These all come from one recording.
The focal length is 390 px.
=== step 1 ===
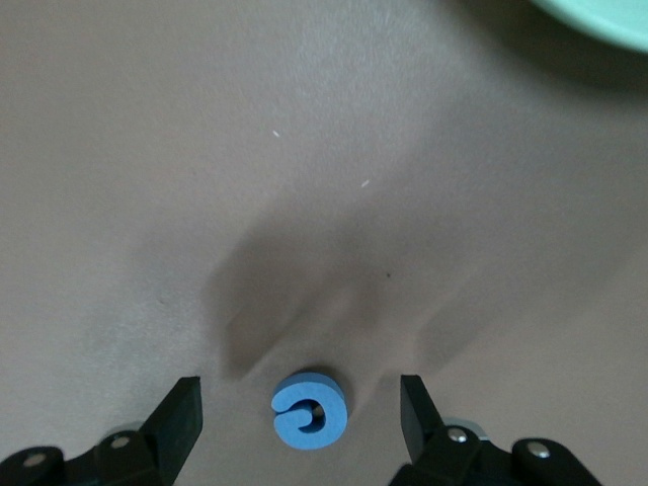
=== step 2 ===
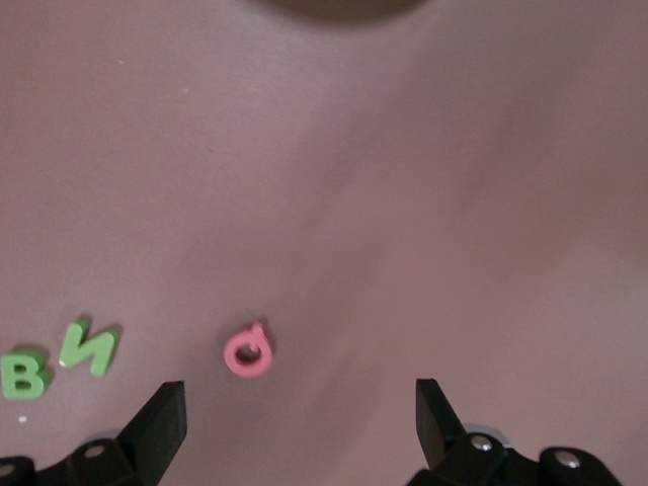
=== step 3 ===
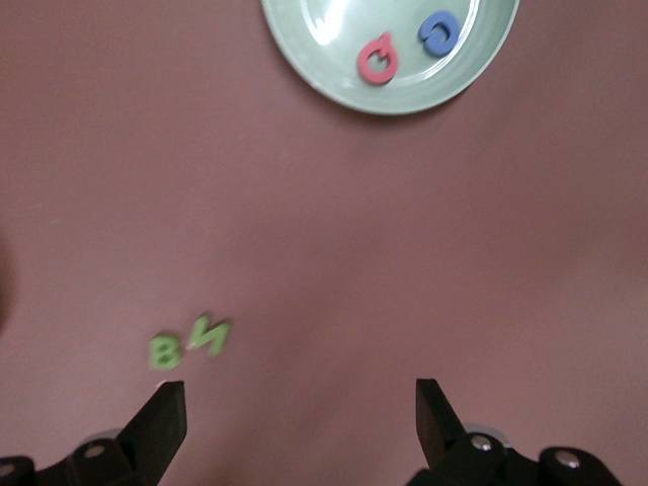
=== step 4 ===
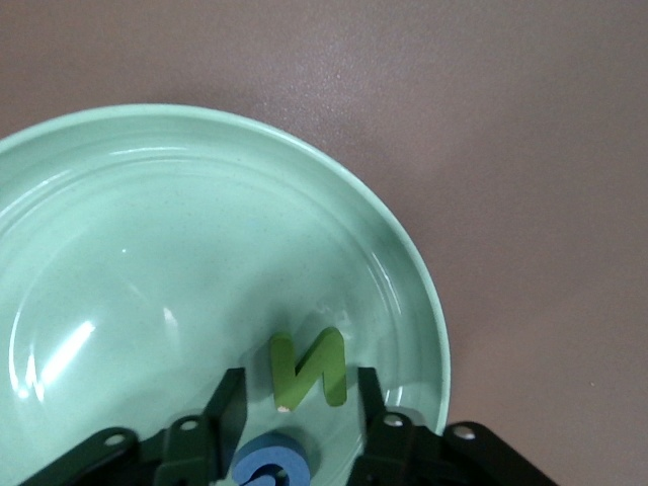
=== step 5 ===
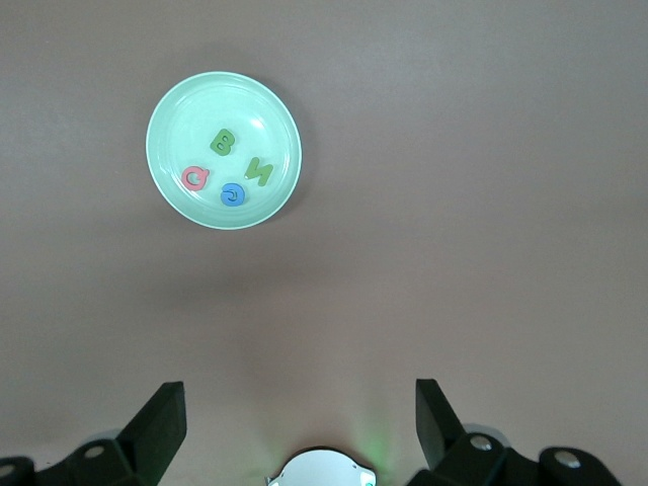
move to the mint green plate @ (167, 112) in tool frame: 18.7 centimetres to the left, 18.7 centimetres up and 35.6 centimetres forward
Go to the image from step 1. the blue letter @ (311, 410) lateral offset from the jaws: 0.4 centimetres to the right
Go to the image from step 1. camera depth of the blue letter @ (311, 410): 16.2 centimetres
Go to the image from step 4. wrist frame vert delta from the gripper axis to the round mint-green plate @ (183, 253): 5.8 centimetres up
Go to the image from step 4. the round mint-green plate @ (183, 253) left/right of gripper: left
